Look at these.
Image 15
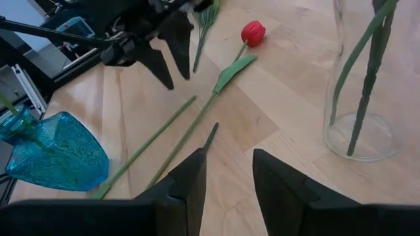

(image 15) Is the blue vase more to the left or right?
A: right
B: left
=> B
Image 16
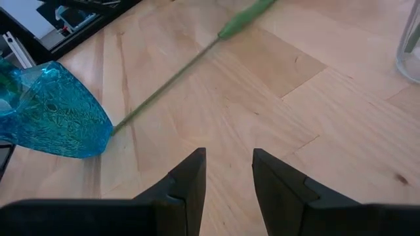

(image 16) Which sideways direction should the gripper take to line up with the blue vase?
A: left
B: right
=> A
